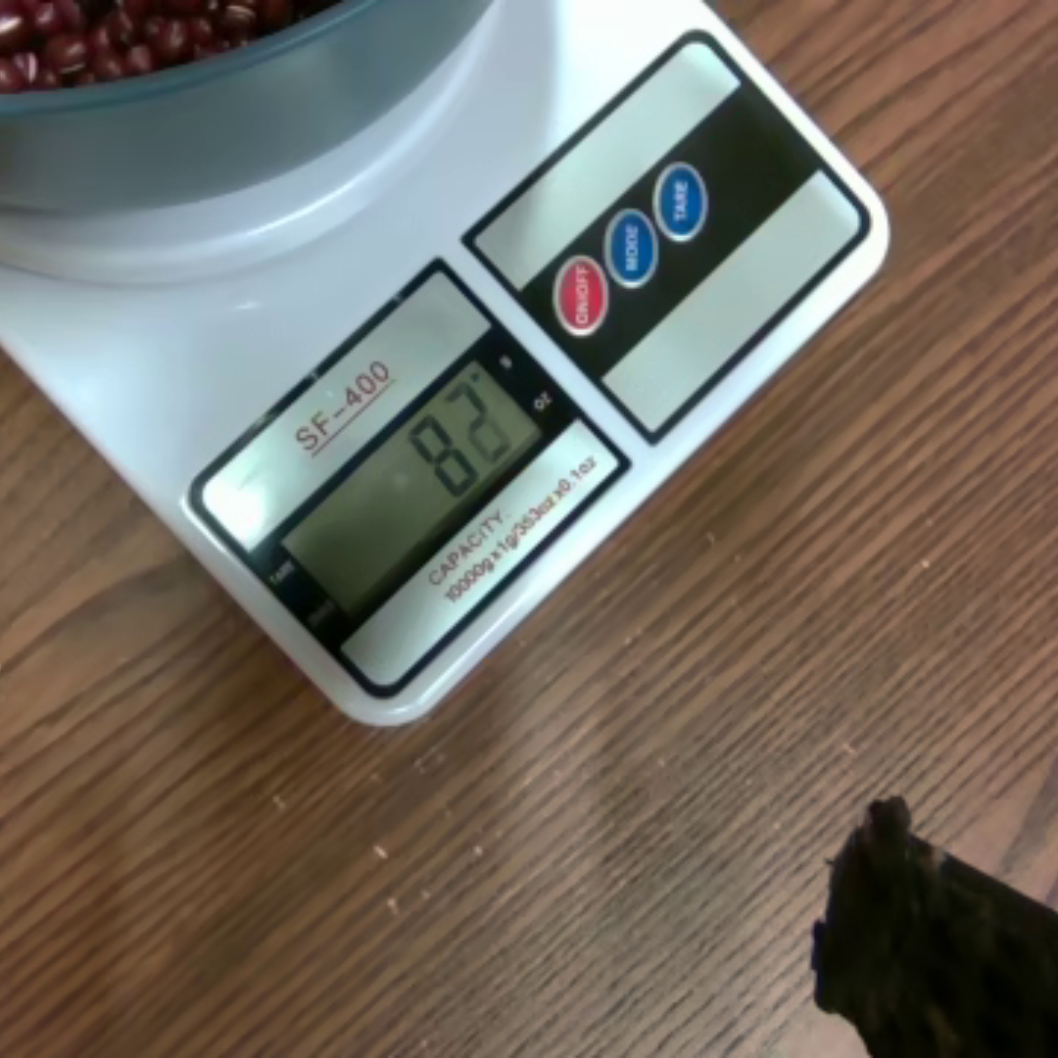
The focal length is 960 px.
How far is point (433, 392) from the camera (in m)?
0.183
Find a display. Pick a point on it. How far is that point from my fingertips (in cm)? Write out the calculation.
Where the fingertips would meet: at (383, 869), depth ~ 9.5 cm
Display: at (462, 439), depth ~ 18.3 cm
Forward = object depth - fingertip depth = 18.3 - 9.5 = 8.8 cm
Right of the fingertips ~ 1.4 cm
Down from the fingertips ~ -5.1 cm
Straight-line distance = sqrt(forward**2 + right**2 + down**2) = sqrt(8.8**2 + 1.4**2 + (-5.1)**2) = 10.3 cm
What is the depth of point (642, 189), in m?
0.189
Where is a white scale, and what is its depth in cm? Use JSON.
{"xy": [398, 357], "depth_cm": 18.3}
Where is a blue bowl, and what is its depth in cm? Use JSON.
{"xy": [189, 133], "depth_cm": 12.1}
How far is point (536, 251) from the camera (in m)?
0.187
